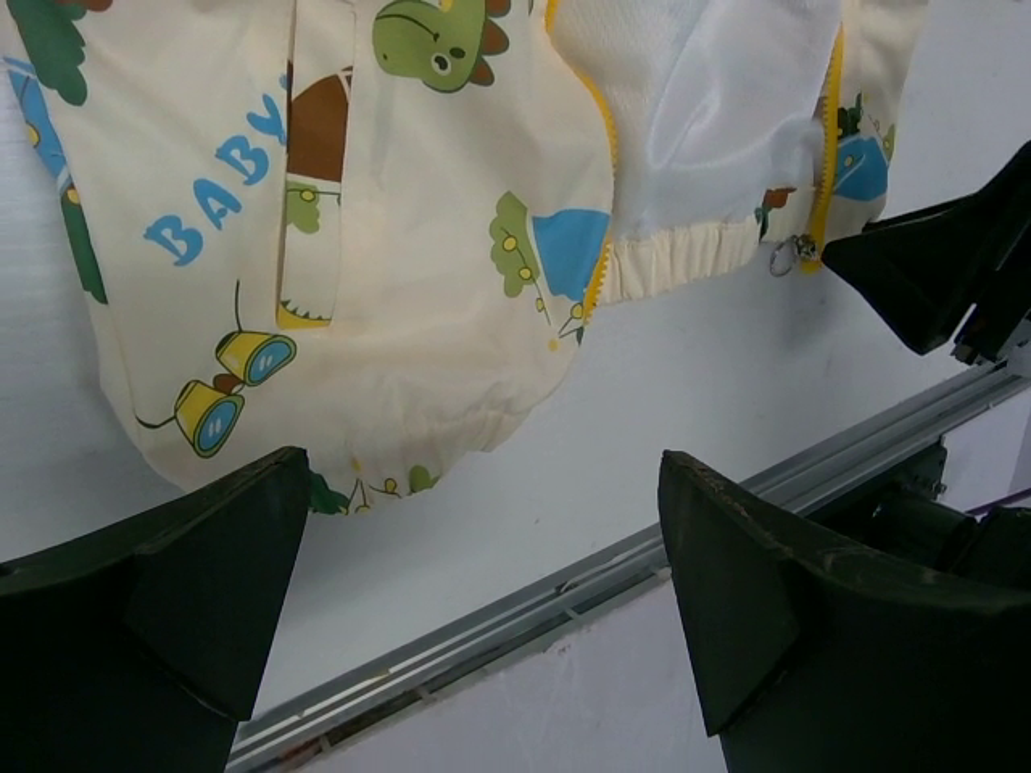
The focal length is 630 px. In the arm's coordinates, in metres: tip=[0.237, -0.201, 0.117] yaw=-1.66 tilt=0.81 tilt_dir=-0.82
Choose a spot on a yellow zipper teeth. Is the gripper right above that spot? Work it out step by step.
Yellow zipper teeth: pixel (822, 208)
Where the gripper would land: (363, 388)
Gap right in the picture ≈ 0.267 m
Gap up in the picture ≈ 0.051 m
Picture right, in the arm's axes = (cos(yaw), sin(yaw)) = (cos(-1.66), sin(-1.66)) = (-0.089, -0.996)
Picture up, in the arm's axes = (-sin(yaw), cos(yaw)) = (0.996, -0.089)
Move = gap right · picture right + gap up · picture up = 0.267 · (-0.089, -0.996) + 0.051 · (0.996, -0.089) = (0.027, -0.270) m
New position = tip + move = (0.237, -0.201) + (0.027, -0.270) = (0.264, -0.471) m
Length of the move = √(0.027² + (-0.270)²) = 0.271 m
Lined up (within 0.02 m)? 0.271 ≥ 0.02, so no
